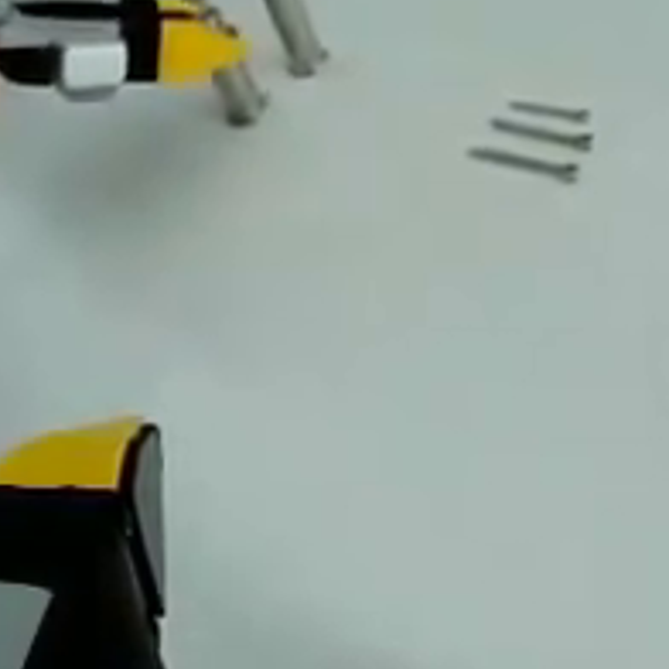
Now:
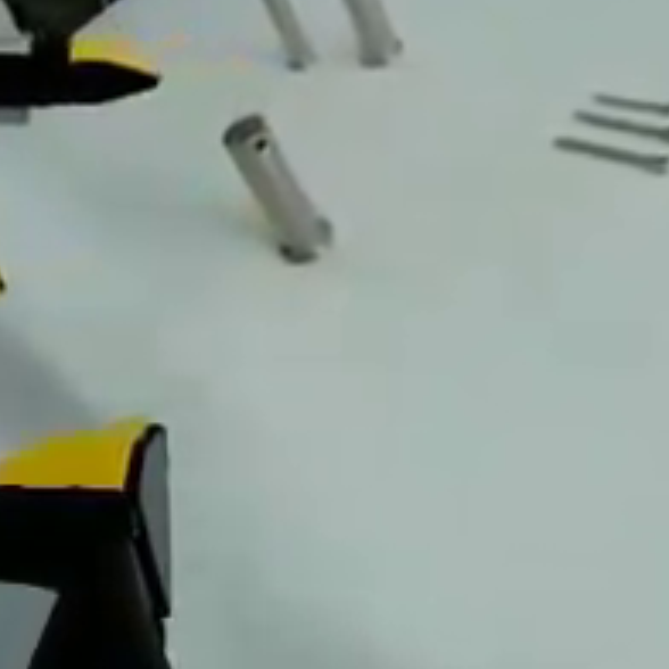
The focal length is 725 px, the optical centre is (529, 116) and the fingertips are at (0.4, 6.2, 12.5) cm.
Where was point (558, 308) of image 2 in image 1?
[470, 321]
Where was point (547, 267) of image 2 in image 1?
[461, 279]
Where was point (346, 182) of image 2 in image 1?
[274, 196]
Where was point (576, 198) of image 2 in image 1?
[495, 208]
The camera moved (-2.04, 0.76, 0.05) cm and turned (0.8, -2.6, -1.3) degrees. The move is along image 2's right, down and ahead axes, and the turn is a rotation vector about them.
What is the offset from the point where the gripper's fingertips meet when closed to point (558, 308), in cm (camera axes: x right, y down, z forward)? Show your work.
In image 1: (470, 321)
Lens distortion: small
Corrected for the turn = (470, 321) rotated by (-0.8, 2.6, 1.3) degrees = (498, 330)
Parallax in x = 498 − 558 = -60 px
Pixels from centre = 498 − 529 = -31 px
Depth = (focal length × move right − pixels from centre × move ahead) / parallax = (725 × (-2.04) − (-31) × 0.05) / (-60) = (-1479 − (-1.55)) / (-60) = -1477.45 / (-60) = 24.6 cm
Right of the camera ≈ 1.0 cm
Down from the camera ≈ 6.7 cm
From the fingertips = (right, down, depth) − fingertips = (1.0, 6.7, 24.6) − (0.4, 6.2, 12.5) = (0.6, 0.5, 12.1) cm
Would the fingertips close on that exact spot? no
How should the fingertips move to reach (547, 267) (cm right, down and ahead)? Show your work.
In image 1: (461, 279)
Lens distortion: small
Corrected for the turn = (461, 279) rotated by (-0.8, 2.6, 1.3) degrees = (490, 288)
Parallax in x = 490 − 547 = -57 px
Pixels from centre = 490 − 529 = -39 px
Depth = (focal length × move right − pixels from centre × move ahead) / parallax = (725 × (-2.04) − (-39) × 0.05) / (-57) = (-1479 − (-1.95)) / (-57) = -1477.05 / (-57) = 25.9 cm
Right of the camera = (x − centre x) × depth / focal length = (547 − 529) × 25.9 / 725 = 0.6 cm
Down from the camera = (y − centre y) × depth / focal length = (267 − 116) × 25.9 / 725 = 5.4 cm
From the fingertips = (right, down, depth) − fingertips = (0.6, 5.4, 25.9) − (0.4, 6.2, 12.5) = (0.2, -0.8, 13.4) cm
Would the fingertips close on that exact spot? no
